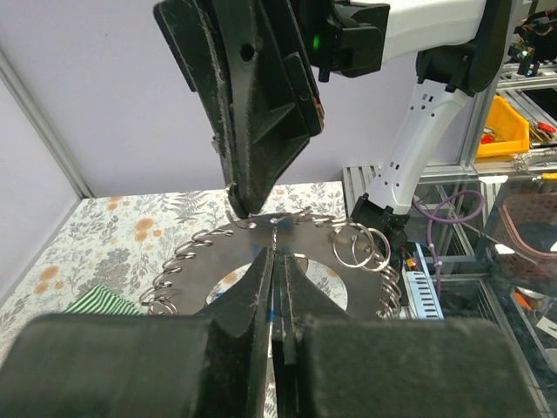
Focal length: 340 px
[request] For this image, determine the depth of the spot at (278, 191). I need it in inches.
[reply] 33.2 inches from the camera.
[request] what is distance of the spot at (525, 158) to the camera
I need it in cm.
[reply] 81.6 centimeters, roughly.
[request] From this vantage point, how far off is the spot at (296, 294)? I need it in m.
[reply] Roughly 0.091 meters.
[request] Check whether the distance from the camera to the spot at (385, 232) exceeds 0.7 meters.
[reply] nope
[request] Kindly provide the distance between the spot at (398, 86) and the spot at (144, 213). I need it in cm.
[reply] ~66.9 centimeters
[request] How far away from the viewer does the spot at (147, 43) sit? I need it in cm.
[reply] 69.7 centimeters from the camera.
